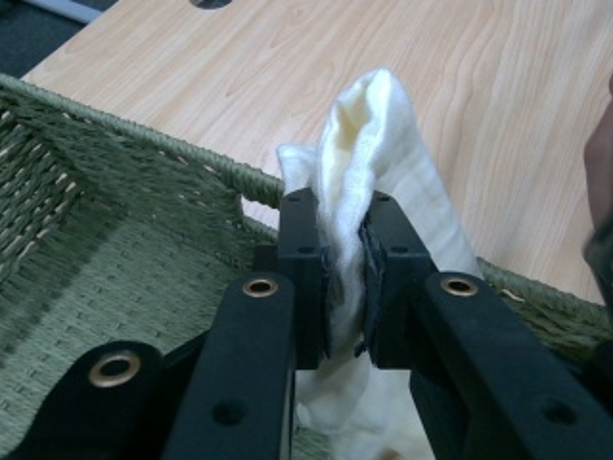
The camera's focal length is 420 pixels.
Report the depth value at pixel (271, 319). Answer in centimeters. 6.9
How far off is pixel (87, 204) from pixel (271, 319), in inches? 11.0
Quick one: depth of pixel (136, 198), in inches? 10.1
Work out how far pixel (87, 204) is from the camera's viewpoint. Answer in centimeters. 29.9
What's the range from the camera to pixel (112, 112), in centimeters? 35.6
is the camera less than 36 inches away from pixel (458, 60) yes
